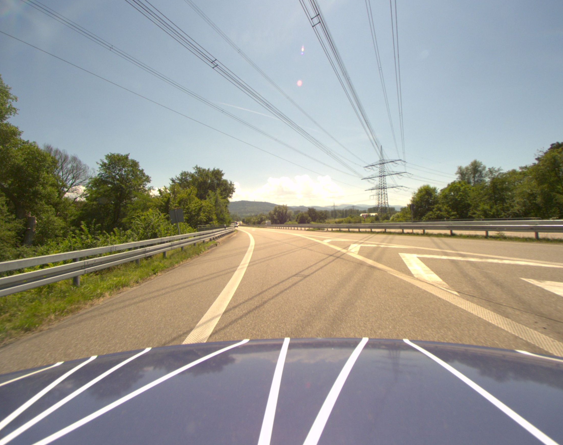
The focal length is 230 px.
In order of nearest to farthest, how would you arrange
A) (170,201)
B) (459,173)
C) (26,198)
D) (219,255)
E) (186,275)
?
(186,275) < (219,255) < (170,201) < (26,198) < (459,173)

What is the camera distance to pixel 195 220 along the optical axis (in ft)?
100

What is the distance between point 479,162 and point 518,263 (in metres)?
71.7

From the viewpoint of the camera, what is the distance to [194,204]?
118 feet

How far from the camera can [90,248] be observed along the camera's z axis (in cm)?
1076

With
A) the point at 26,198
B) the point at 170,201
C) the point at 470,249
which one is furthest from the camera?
the point at 26,198

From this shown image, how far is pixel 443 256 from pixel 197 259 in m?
10.3

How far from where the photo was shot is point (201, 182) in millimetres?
50662

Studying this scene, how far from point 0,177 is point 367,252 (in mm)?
46360

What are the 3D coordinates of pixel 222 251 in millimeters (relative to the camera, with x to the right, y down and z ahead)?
(-3535, 1728, 13887)

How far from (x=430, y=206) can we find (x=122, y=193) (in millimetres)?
64363

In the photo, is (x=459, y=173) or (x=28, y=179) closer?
(x=28, y=179)

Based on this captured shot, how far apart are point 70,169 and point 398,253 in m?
62.9

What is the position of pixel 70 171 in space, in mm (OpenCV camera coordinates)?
(-45755, -11023, 51460)

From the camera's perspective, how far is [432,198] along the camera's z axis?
52.6m

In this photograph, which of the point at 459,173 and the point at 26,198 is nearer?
the point at 26,198

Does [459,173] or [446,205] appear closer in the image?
[446,205]

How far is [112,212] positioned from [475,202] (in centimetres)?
6932

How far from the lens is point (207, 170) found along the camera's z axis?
58.9 metres

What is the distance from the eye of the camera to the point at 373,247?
38.7 feet

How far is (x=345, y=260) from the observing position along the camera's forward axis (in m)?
8.66

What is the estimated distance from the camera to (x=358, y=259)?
8586 millimetres

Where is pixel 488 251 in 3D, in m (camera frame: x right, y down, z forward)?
(7.77, 1.10, 8.46)
